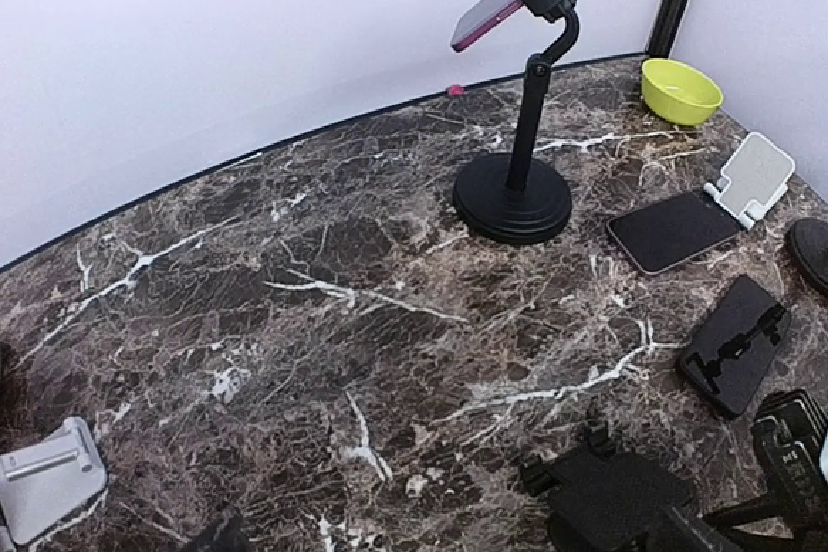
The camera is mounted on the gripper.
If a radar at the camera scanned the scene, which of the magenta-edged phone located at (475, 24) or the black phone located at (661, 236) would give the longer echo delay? the black phone
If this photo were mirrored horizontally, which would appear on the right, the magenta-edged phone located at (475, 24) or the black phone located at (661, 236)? the magenta-edged phone
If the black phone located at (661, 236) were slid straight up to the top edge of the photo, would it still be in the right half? yes
